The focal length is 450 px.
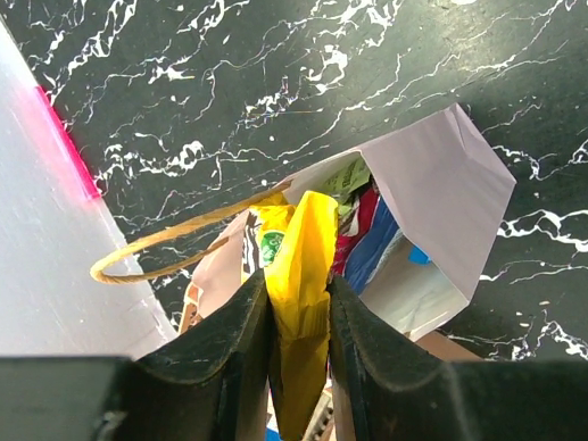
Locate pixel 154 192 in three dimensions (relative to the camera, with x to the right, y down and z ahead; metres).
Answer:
(-0.171, -0.034, 0.553)

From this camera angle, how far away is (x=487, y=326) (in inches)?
16.02

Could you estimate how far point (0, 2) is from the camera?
56.0 cm

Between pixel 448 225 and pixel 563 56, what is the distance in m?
0.19

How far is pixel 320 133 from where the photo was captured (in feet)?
1.37

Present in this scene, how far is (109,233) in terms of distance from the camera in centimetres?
61.7

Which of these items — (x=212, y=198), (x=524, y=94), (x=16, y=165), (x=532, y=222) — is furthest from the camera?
(x=16, y=165)

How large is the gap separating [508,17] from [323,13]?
14.6 cm

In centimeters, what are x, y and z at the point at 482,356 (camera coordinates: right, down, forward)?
(18.2, 13.1, 42.0)

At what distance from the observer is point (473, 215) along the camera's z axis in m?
0.25

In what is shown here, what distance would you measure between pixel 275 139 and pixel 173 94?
0.13 metres

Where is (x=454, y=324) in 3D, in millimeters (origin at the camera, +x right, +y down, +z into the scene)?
(154, 100, 423)

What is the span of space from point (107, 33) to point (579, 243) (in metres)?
0.51

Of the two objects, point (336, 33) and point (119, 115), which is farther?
point (119, 115)

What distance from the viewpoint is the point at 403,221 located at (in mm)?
191

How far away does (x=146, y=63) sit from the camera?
1.592 ft

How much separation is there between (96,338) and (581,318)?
54.3 centimetres

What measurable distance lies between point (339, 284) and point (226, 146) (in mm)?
370

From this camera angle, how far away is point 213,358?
77mm

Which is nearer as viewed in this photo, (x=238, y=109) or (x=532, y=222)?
(x=532, y=222)

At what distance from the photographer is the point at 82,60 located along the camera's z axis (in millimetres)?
530

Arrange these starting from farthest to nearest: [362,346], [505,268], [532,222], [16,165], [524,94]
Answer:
1. [16,165]
2. [505,268]
3. [532,222]
4. [524,94]
5. [362,346]

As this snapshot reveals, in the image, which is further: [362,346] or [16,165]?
[16,165]
